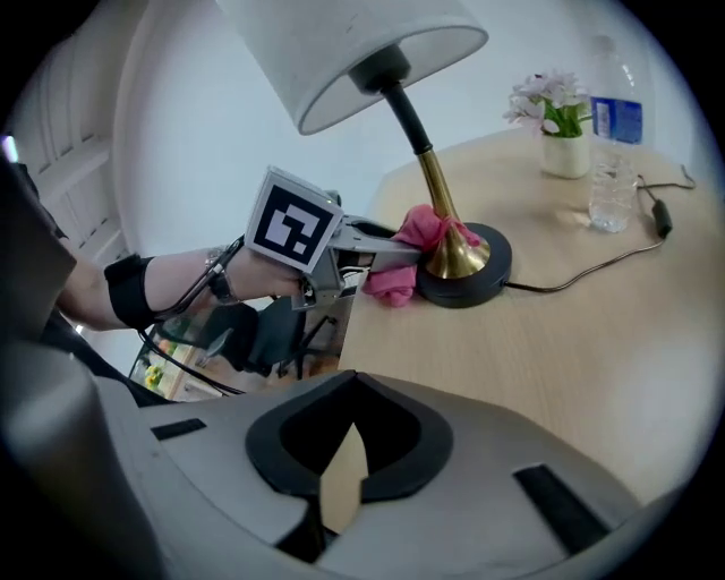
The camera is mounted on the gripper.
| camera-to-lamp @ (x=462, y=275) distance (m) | 0.18 |
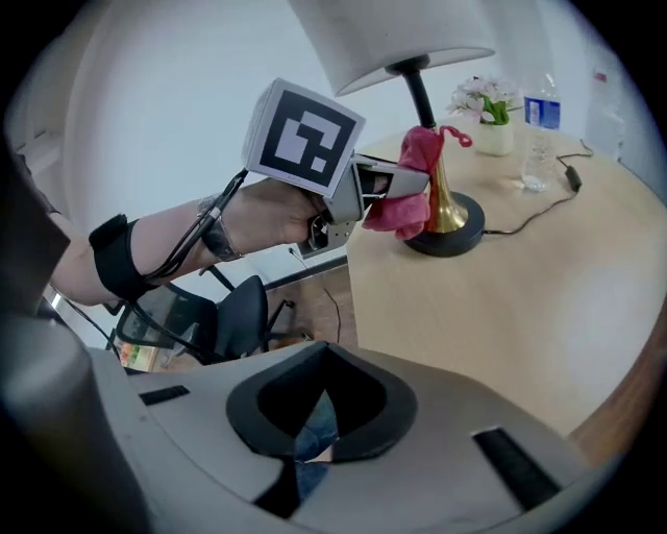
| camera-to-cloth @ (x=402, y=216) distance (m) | 0.17 |
